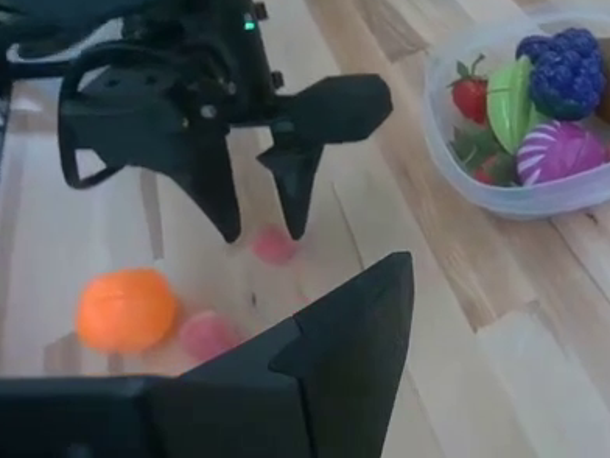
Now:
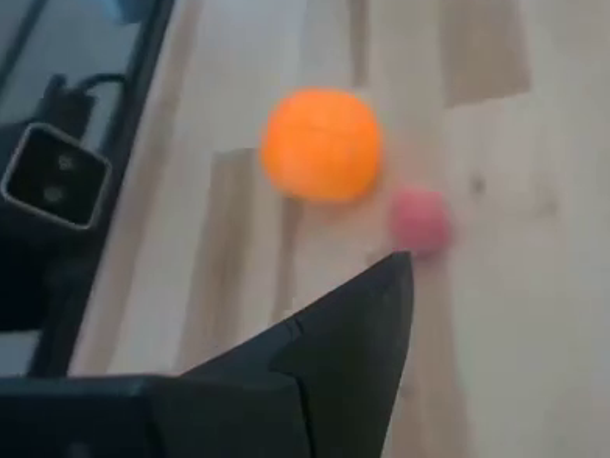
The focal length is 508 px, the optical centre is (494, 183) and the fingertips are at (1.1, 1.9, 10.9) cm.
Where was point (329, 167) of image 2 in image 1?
[129, 321]
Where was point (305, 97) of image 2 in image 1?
[104, 278]
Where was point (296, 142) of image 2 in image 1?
[100, 311]
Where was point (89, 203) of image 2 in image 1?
out of view
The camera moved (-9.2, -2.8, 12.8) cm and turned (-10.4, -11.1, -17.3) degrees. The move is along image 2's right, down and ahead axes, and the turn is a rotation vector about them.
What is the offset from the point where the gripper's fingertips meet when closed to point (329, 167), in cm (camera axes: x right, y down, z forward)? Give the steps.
Same point in image 1: (129, 321)
Lens distortion: small
Without the rotation = (129, 321) rotated by (10.4, 11.1, 17.3) degrees = (256, 131)
Parallax in x = 256 - 329 = -73 px
Pixels from centre = 256 - 494 = -238 px
Depth = (focal length * move right - pixels from centre * move ahead) / parallax = (508 * (-9.2) - (-238) * 12.8) / (-73) = (-4673.6 - (-3046.4)) / (-73) = -1627.2 / (-73) = 22.3 cm
Right of the camera = (x - centre x) * depth / focal length = (329 - 494) * 22.3 / 508 = -7.2 cm
Down from the camera = (y - centre y) * depth / focal length = (167 - 183) * 22.3 / 508 = -0.7 cm
From the fingertips = (right, down, depth) - fingertips = (-7.2, -0.7, 22.3) - (1.1, 1.9, 10.9) = (-8.3, -2.6, 11.4) cm
Would the fingertips close on that exact spot? no
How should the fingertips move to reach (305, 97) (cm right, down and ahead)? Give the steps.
Same point in image 1: (104, 278)
Lens distortion: too large to triangulate
Depth: about 22.1 cm
Right of the camera = (x - centre x) * depth / focal length = (305 - 494) * 22.1 / 508 = -8.2 cm
Down from the camera = (y - centre y) * depth / focal length = (97 - 183) * 22.1 / 508 = -3.7 cm
From the fingertips = (right, down, depth) - fingertips = (-8.2, -3.7, 22.1) - (1.1, 1.9, 10.9) = (-9.3, -5.6, 11.2) cm
Would the fingertips close on that exact spot? no
